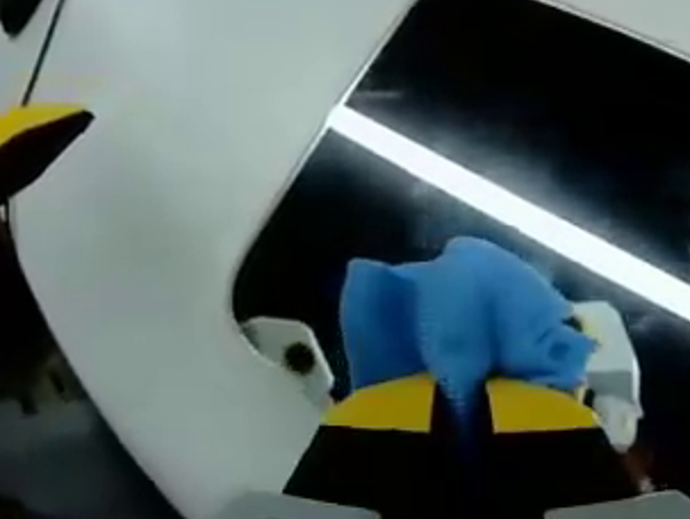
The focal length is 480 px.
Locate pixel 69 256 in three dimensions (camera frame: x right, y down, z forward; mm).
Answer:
(-157, 6, 241)

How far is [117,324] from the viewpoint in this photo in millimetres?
214

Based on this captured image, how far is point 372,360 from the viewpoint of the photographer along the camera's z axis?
125 millimetres

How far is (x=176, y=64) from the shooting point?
0.753ft

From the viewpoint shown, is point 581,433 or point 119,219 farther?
point 119,219

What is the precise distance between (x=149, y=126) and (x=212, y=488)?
173 mm

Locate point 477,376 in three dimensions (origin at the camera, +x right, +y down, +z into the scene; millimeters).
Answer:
(29, 28, 107)

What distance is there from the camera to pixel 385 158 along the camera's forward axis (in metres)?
0.163

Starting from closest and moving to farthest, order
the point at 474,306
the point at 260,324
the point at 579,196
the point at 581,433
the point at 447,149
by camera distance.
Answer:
the point at 581,433
the point at 474,306
the point at 579,196
the point at 447,149
the point at 260,324

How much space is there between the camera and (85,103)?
26.4 cm

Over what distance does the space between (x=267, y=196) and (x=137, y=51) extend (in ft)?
0.486

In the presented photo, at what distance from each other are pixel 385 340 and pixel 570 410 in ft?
0.161

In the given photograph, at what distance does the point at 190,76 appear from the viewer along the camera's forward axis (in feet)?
0.730

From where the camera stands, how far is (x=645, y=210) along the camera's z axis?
0.403 ft

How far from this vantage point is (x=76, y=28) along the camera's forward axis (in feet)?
0.982

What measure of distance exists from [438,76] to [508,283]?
8.5 cm

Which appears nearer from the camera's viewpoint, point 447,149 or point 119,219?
point 447,149

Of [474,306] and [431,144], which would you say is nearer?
[474,306]

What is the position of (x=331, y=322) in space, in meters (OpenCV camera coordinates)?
(-0.005, 0.021, 0.163)

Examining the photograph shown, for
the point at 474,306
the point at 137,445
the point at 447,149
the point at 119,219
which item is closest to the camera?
the point at 474,306

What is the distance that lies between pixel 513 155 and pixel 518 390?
7.8 centimetres

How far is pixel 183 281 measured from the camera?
199 millimetres

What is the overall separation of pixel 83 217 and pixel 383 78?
0.183 m
